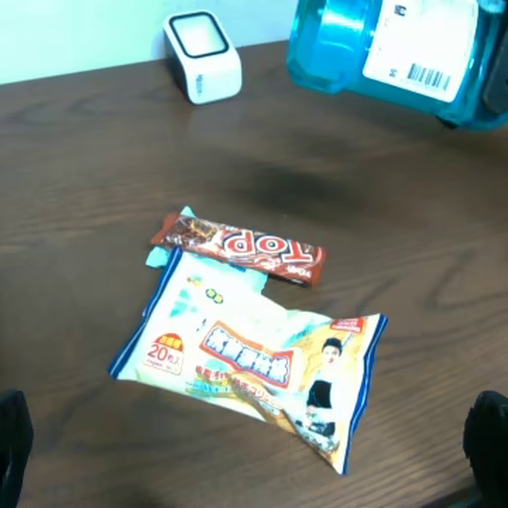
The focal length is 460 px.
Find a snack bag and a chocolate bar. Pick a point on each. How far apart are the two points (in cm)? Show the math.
Snack bag: at (267, 360), depth ≈ 40.0 cm
Chocolate bar: at (258, 251), depth ≈ 47.7 cm
Difference across the image ≈ 9.5 cm
Depth difference = 47.7 - 40.0 = 7.7 cm
Straight-line distance = sqrt(difference across the image^2 + depth difference^2) = sqrt(9.5^2 + 7.7^2) = 12.2 cm
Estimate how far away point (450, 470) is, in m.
0.39
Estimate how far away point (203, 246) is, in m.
0.48
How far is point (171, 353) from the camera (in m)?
0.41
